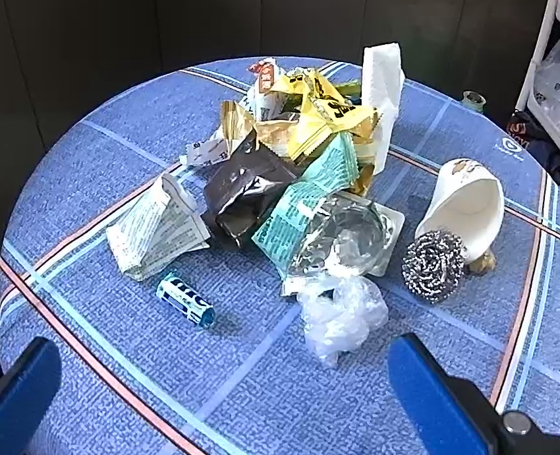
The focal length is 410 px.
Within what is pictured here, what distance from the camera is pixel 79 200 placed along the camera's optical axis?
0.324 metres

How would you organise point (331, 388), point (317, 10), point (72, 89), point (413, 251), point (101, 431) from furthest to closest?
point (317, 10) > point (72, 89) > point (413, 251) > point (331, 388) > point (101, 431)

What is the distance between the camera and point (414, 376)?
0.327 ft

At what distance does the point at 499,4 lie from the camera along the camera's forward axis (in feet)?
3.275

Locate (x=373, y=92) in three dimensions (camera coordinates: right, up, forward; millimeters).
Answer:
(84, 116, 334)

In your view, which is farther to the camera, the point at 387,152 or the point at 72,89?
the point at 72,89

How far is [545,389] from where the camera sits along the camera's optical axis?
0.764ft

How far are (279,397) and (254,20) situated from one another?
114.1 centimetres

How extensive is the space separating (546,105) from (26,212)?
120.0 centimetres

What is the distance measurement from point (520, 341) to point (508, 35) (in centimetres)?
121.6

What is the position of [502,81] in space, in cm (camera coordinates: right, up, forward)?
(78.4, 49.1, 118.7)

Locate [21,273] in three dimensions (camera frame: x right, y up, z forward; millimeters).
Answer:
(-198, -37, 266)

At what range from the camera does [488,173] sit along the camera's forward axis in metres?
0.264

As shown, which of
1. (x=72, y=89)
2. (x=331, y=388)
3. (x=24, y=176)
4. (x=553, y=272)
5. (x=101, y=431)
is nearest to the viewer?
(x=101, y=431)

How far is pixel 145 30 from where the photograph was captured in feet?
3.315

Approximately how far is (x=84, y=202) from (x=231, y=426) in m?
0.228

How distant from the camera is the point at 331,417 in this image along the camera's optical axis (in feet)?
0.724

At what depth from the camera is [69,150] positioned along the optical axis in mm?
372

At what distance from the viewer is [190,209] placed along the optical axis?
0.267 m

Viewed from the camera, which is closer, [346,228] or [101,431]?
[101,431]

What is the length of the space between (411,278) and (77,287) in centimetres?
23.7

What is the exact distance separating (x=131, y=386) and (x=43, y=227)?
0.551ft

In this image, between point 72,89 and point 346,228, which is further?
point 72,89
